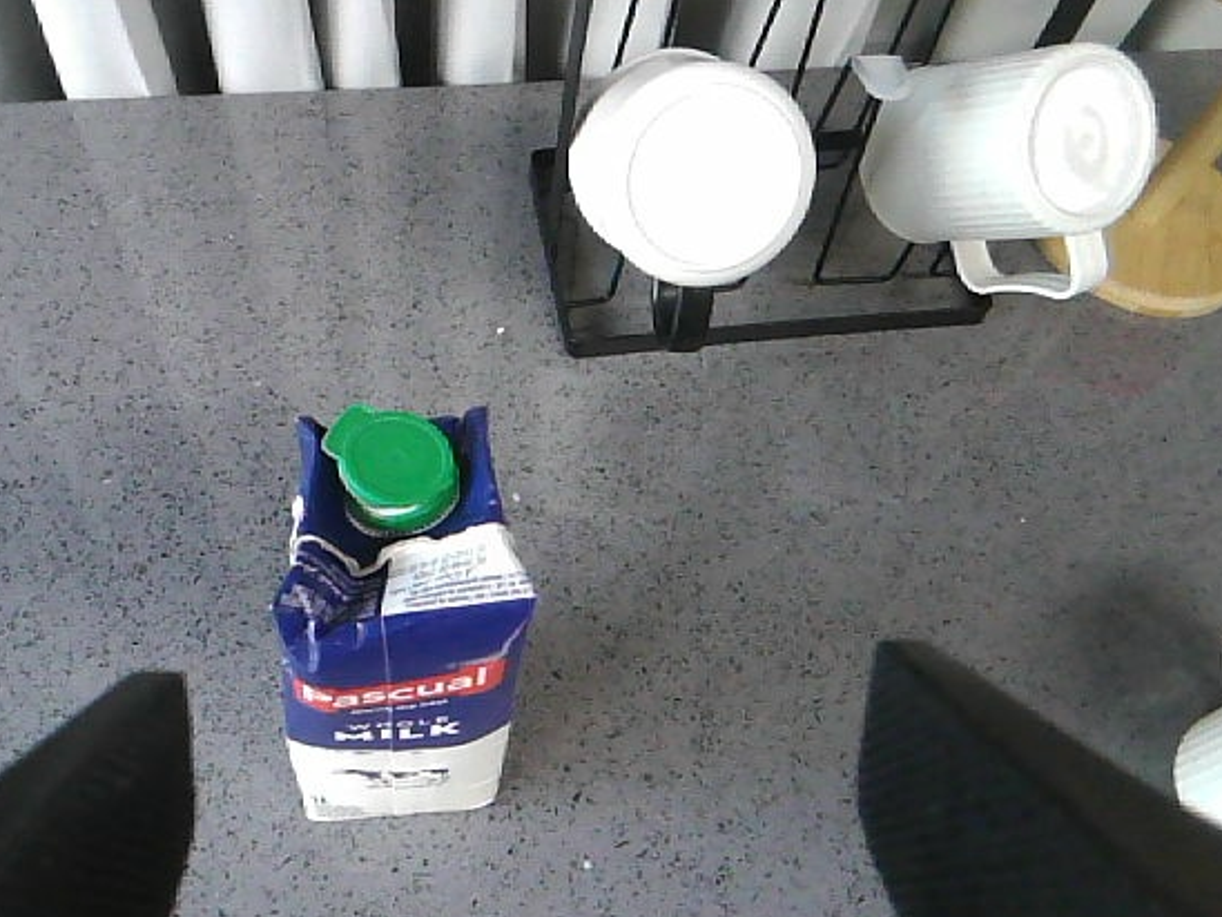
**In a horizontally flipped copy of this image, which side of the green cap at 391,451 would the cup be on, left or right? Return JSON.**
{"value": "left"}

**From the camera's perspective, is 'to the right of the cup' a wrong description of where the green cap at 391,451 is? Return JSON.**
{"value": "yes"}

